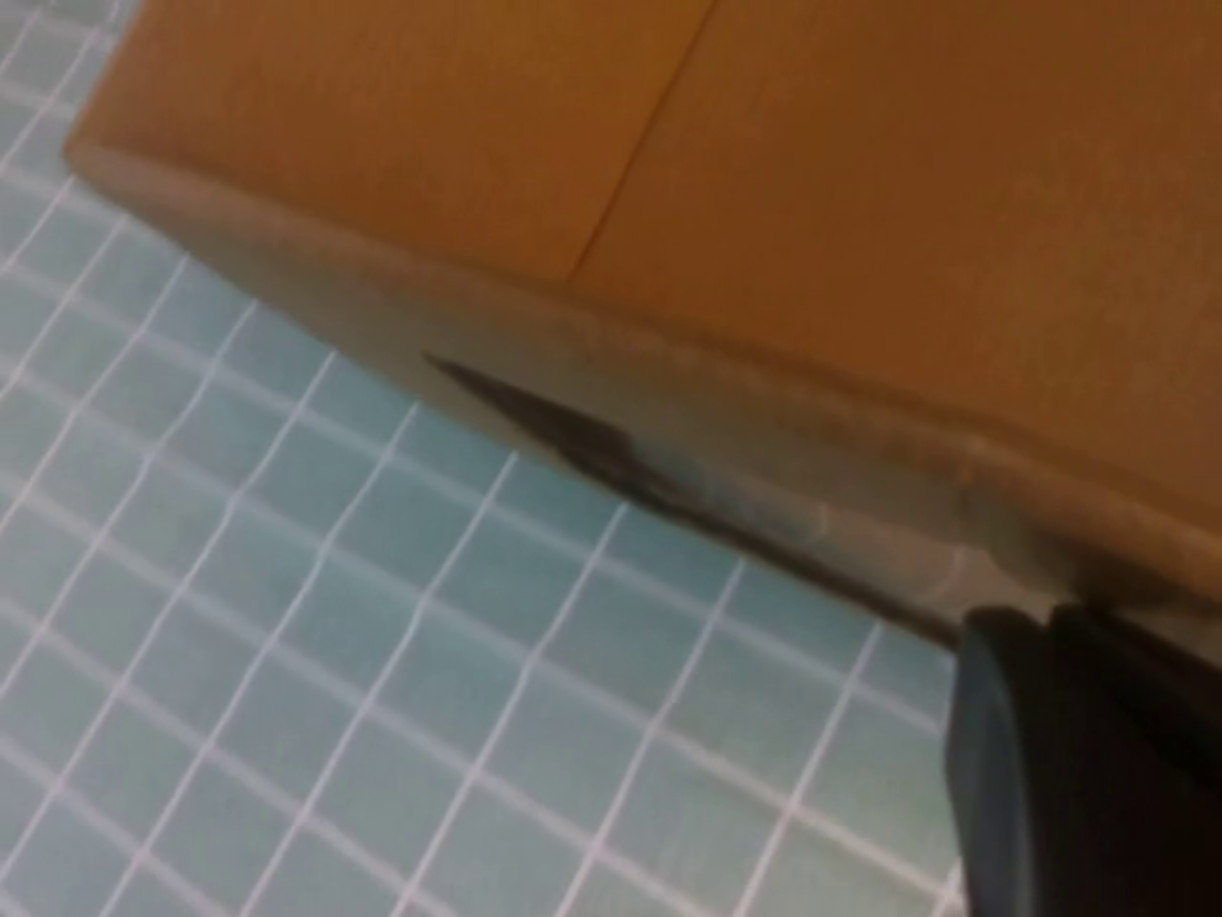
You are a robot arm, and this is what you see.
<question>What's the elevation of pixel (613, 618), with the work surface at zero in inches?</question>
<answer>roughly 0.0 inches</answer>
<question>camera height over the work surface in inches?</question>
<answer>roughly 13.9 inches</answer>
